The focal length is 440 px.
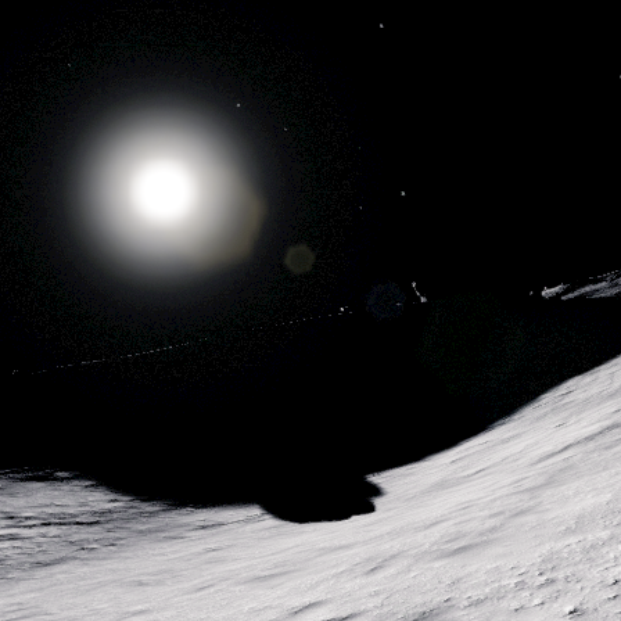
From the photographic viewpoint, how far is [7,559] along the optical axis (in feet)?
56.5

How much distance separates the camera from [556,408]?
78.5 feet

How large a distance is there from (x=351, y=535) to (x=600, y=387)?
2043cm

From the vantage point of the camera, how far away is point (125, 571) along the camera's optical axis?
43.1 feet

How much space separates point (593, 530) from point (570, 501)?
198 cm

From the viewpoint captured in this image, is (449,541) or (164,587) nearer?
(449,541)

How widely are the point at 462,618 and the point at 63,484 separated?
108 feet

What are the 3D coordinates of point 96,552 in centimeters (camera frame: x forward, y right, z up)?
(1706, -752, -852)

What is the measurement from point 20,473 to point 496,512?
3706 centimetres

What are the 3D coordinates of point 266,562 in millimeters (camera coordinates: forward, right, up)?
(10570, -919, -5622)

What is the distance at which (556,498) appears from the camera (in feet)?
26.2

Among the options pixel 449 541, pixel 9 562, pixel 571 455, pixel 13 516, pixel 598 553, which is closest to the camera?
pixel 598 553

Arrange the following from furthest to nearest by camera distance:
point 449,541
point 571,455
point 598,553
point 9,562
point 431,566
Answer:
1. point 9,562
2. point 571,455
3. point 449,541
4. point 431,566
5. point 598,553

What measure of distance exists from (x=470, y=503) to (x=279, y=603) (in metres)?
5.70

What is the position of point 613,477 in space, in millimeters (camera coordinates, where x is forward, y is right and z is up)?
(8185, 5682, -3086)

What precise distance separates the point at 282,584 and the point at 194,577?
12.5 ft

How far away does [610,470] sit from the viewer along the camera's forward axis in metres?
8.85

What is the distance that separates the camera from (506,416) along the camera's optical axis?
26801mm

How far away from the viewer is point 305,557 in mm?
9957

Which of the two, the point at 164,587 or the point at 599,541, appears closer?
the point at 599,541

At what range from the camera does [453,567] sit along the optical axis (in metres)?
6.01

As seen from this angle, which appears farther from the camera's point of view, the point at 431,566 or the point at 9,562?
the point at 9,562

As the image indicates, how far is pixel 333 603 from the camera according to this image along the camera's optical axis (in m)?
6.04
